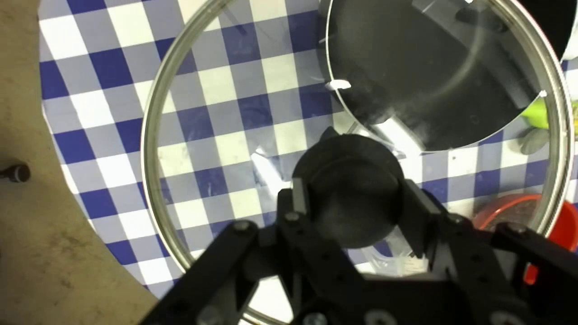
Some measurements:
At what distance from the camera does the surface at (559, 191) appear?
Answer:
about 19.8 centimeters
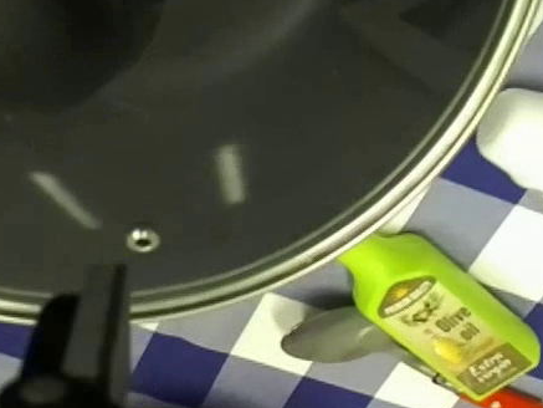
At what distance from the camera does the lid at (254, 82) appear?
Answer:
about 34.5 centimeters
